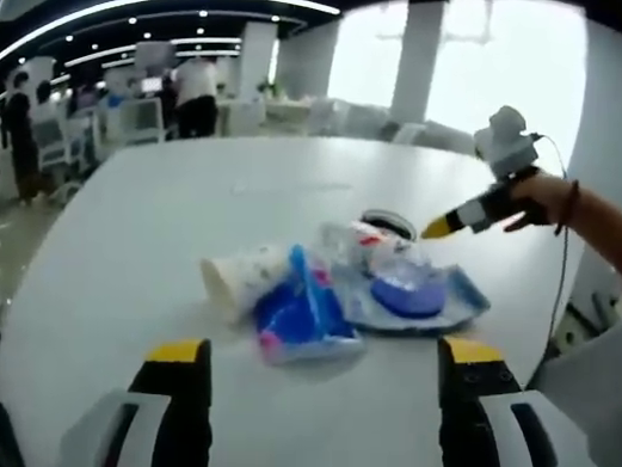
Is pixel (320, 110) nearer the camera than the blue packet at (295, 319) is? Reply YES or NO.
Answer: NO
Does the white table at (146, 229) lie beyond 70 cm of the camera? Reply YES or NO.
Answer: NO
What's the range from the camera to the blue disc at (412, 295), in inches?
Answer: 11.9
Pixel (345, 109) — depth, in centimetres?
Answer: 235.5
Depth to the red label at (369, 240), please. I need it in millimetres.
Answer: 328
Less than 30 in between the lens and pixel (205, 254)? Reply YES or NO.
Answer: YES
